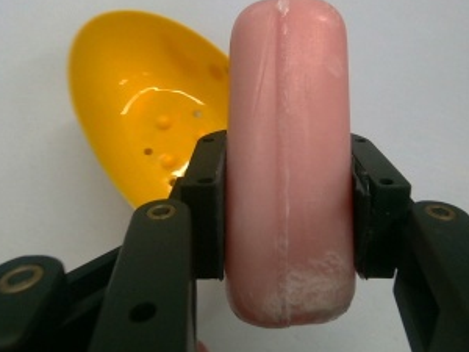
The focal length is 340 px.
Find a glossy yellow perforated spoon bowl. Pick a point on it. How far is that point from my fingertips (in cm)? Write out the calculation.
Where the fingertips would meet: at (274, 152), depth ≈ 10.8 cm
Glossy yellow perforated spoon bowl: at (147, 69), depth ≈ 16.8 cm
Forward = object depth − fingertip depth = 16.8 − 10.8 = 6.0 cm
Right of the fingertips ≈ -6.0 cm
Down from the fingertips ≈ -4.4 cm
Straight-line distance = √(forward² + right² + down²) = √(6.0² + (-6.0)² + (-4.4)²) = 9.6 cm
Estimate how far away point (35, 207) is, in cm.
17.3
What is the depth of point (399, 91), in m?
0.231
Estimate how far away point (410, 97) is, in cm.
23.1
